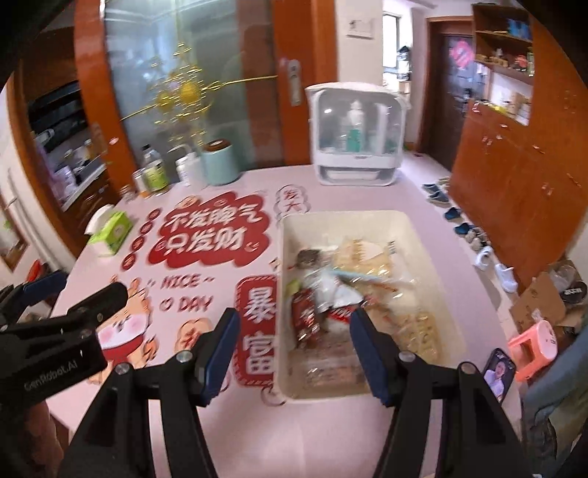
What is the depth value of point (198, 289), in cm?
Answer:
Its depth is about 41.8 cm.
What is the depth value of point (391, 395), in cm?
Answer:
Its depth is about 6.4 cm.
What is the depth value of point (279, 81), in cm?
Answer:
Its depth is about 56.1 cm.
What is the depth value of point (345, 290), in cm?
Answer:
Its depth is about 32.2 cm.
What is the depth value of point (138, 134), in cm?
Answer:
Its depth is about 62.2 cm.
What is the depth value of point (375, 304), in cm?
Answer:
Its depth is about 31.6 cm.
